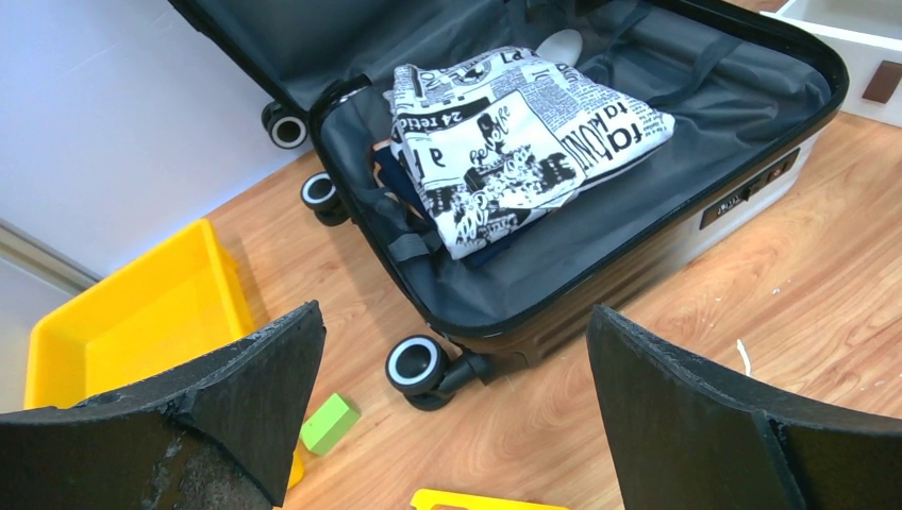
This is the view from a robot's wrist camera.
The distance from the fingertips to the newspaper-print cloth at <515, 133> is 0.344 m.
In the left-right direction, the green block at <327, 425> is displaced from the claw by 0.121 m left.
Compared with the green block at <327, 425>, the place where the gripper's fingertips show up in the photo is higher.
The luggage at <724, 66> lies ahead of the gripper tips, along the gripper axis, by 0.348 m.
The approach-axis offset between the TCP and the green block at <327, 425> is 0.066 m.
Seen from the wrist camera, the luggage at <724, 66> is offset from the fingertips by 0.260 m right.
